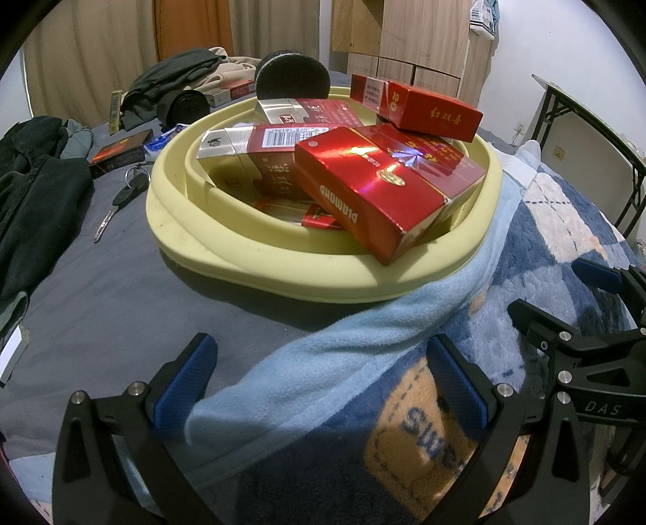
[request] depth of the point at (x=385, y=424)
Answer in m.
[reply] 0.083 metres.
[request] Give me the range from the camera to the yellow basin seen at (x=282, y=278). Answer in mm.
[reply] 90 millimetres.
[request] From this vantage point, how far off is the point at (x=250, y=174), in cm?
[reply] 12.0 centimetres.
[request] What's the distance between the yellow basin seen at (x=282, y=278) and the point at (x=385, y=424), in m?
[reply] 0.072 metres.
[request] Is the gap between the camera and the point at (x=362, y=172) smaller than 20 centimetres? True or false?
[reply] True.
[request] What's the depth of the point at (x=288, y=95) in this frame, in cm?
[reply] 16.0 centimetres.
